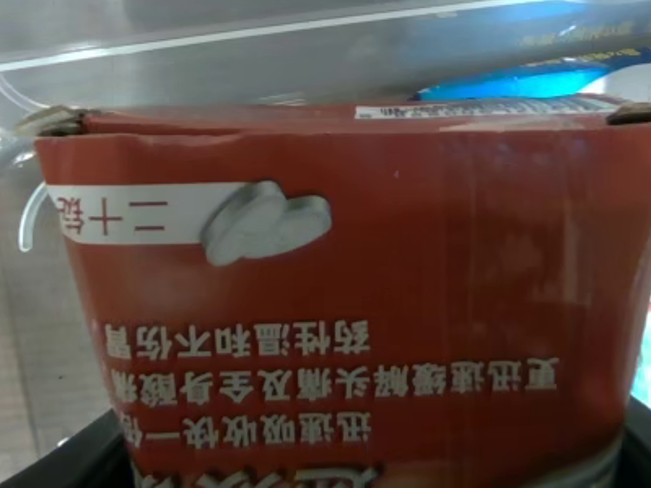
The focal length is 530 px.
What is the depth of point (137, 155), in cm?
5.4
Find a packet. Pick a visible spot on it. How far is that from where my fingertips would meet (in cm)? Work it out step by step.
Where the fingertips would meet: at (361, 383), depth ≈ 9.5 cm
Packet: at (363, 269), depth ≈ 5.8 cm
Forward = object depth − fingertip depth = 5.8 − 9.5 = -3.7 cm
Right of the fingertips ≈ 0.1 cm
Down from the fingertips ≈ -2.6 cm
Total distance = √(forward² + right² + down²) = √((-3.7)² + 0.1² + (-2.6)²) = 4.5 cm
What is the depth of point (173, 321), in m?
0.06
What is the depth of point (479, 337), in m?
0.06
